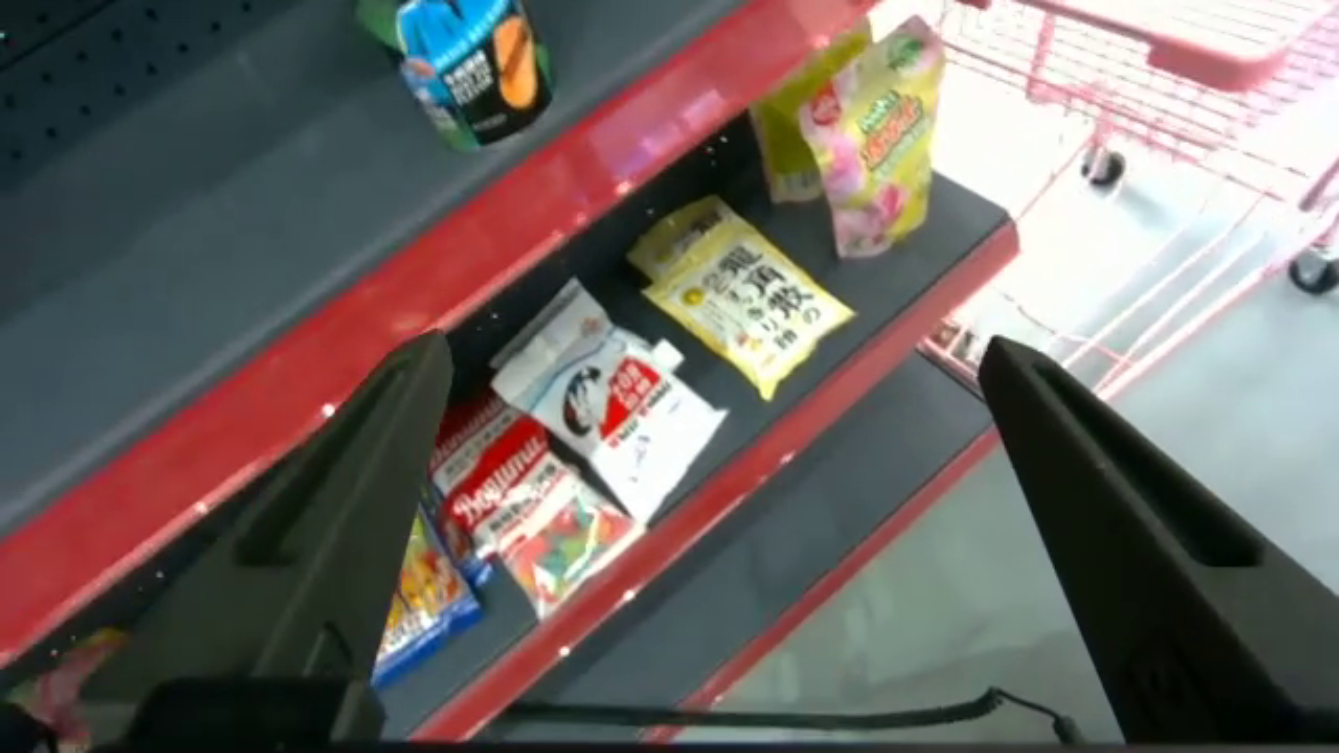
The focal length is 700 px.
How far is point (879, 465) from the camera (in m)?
1.05
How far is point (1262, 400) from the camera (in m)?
1.07
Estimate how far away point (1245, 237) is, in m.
1.15
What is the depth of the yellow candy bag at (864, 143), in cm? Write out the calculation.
Real span: about 20.6 cm
Endpoints: (852, 255), (876, 45)
Apparent span = sqrt((876 - 852)^2 + (255 - 45)^2) = 211 px
Depth = focal length * real span / apparent span = 700 * 20.6 / 211 = 68.3 cm
